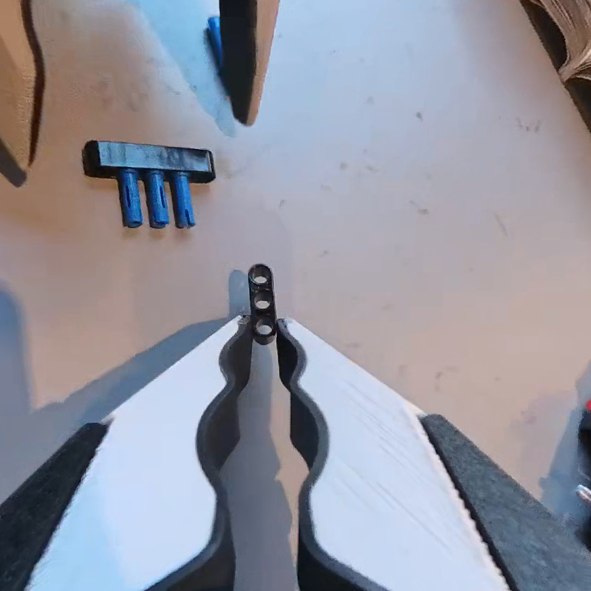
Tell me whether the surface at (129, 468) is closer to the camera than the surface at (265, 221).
Yep
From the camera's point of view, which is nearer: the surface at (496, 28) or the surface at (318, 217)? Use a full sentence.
Checking the surface at (496, 28) against the surface at (318, 217), the one with less depth is the surface at (318, 217).
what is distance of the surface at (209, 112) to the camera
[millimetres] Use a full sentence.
The distance between the lens and the surface at (209, 112) is 181 millimetres.
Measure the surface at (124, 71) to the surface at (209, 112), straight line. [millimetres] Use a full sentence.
The distance separating the surface at (124, 71) and the surface at (209, 112) is roughly 29 millimetres.
